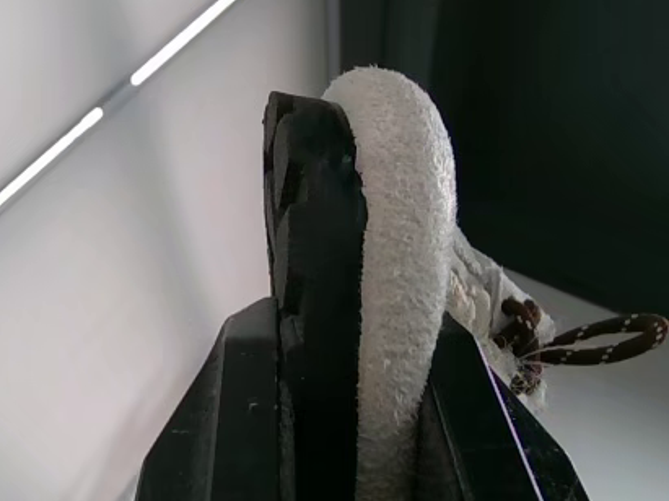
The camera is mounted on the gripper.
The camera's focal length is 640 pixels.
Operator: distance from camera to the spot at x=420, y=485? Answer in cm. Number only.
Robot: 6.9
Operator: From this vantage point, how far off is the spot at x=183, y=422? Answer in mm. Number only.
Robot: 64
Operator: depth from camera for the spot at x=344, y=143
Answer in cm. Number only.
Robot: 8.1
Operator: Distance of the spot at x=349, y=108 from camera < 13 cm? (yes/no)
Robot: Yes.
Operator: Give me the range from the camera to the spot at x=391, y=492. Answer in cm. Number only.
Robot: 7.0
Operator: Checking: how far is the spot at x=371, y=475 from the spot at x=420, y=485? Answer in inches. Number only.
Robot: 0.2
